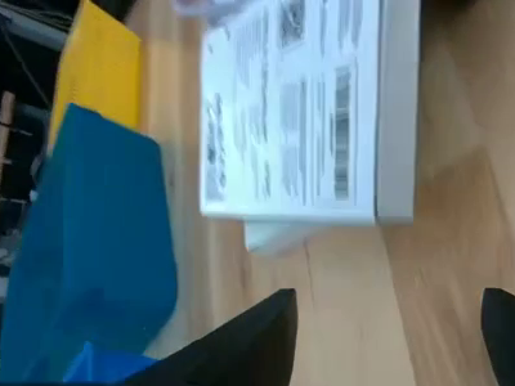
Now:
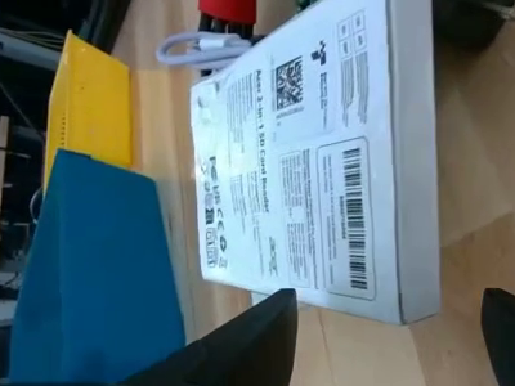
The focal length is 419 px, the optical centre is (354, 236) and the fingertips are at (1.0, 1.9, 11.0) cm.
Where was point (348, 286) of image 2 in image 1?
[332, 196]
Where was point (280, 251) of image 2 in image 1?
[274, 175]
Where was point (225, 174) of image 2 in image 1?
[230, 112]
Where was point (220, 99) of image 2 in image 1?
[230, 45]
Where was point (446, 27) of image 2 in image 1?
out of view
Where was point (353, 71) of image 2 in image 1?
[349, 3]
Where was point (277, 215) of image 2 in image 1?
[274, 142]
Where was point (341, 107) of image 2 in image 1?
[337, 36]
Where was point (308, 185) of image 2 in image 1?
[303, 110]
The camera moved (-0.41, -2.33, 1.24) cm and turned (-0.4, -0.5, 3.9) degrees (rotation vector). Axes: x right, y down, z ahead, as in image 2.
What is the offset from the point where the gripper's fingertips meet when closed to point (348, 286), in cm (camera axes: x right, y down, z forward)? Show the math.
Match in image 1: (332, 196)
Lens distortion: small
With the camera's turn undone = (332, 196) rotated by (0.4, 0.5, -3.9) degrees = (333, 195)
Parallax in y = 195 - 286 = -91 px
Pixels from centre = 195 - 236 = -41 px
Depth = (focal length × move down - pixels from centre × move ahead) / parallax = (419 × (-2.33) - (-41) × 1.24) / (-91) = (-976.27 - (-50.84)) / (-91) = -925.43 / (-91) = 10.2 cm
Right of the camera = (x - centre x) × depth / focal length = (348 - 354) × 10.2 / 419 = -0.1 cm
Down from the camera = (y - centre y) × depth / focal length = (286 - 236) × 10.2 / 419 = 1.2 cm
Offset = (right, down, depth) - fingertips = (-0.1, 1.2, 10.2) - (1.0, 1.9, 11.0) = (-1.1, -0.7, -0.8) cm
Between the fingers? yes
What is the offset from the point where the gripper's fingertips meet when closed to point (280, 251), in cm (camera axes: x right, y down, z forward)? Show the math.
Match in image 1: (274, 175)
Lens distortion: small
With the camera's turn undone = (274, 175) rotated by (0.4, 0.5, -3.9) degrees = (274, 178)
Parallax in y = 178 - 251 = -73 px
Pixels from centre = 178 - 236 = -58 px
Depth = (focal length × move down - pixels from centre × move ahead) / parallax = (419 × (-2.33) - (-58) × 1.24) / (-73) = (-976.27 - (-71.92)) / (-73) = -904.35 / (-73) = 12.4 cm
Right of the camera = (x - centre x) × depth / focal length = (280 - 354) × 12.4 / 419 = -2.2 cm
Down from the camera = (y - centre y) × depth / focal length = (251 - 236) × 12.4 / 419 = 0.4 cm
Offset = (right, down, depth) - fingertips = (-2.2, 0.4, 12.4) - (1.0, 1.9, 11.0) = (-3.2, -1.5, 1.4) cm
Between the fingers? no
